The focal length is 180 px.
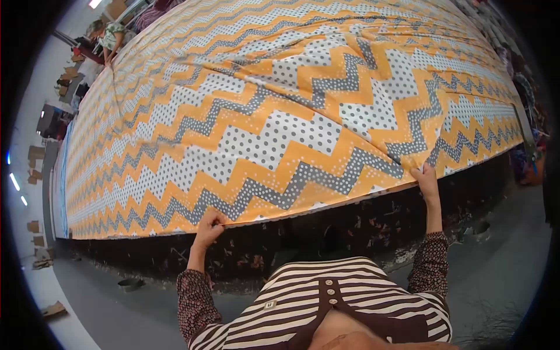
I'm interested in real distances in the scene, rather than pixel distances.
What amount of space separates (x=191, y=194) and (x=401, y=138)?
683mm

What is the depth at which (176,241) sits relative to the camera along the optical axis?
132.8 cm

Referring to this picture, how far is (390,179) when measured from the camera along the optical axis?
417 millimetres

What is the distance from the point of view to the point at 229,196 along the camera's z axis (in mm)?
508

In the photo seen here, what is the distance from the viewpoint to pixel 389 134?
452 millimetres

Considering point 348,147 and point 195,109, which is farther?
point 195,109

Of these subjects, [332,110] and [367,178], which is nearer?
[367,178]

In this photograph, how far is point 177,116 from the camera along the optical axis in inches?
21.43

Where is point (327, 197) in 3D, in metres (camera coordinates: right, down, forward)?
(0.114, 0.040, 0.452)

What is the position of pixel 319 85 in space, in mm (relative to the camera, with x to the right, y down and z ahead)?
(107, -292, 481)

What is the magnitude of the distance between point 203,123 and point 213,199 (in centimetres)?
24.4

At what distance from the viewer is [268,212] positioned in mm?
491

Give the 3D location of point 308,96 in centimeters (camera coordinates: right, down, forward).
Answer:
(7.4, -26.3, 49.9)

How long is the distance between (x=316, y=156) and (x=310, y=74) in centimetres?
26.6

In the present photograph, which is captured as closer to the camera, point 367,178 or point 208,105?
point 367,178

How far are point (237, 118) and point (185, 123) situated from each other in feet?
0.70

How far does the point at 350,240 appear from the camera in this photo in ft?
3.87

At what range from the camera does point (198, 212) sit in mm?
527

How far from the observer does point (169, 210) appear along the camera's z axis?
54.9 centimetres

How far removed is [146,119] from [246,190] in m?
0.63

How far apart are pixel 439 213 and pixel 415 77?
431 mm
